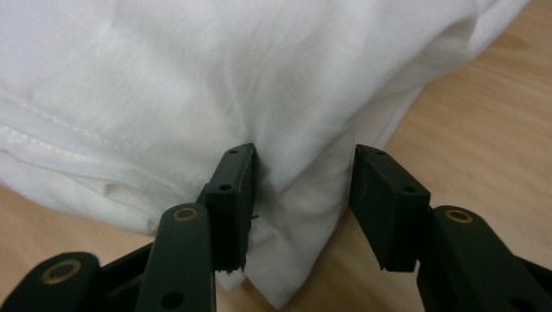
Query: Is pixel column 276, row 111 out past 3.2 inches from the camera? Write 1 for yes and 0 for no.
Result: 1
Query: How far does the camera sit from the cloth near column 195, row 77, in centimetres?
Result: I'd say 12.3 centimetres.
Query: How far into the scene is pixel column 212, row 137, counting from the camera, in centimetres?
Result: Around 11.5 centimetres.
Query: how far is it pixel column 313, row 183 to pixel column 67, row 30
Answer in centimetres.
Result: My estimate is 15.5 centimetres.
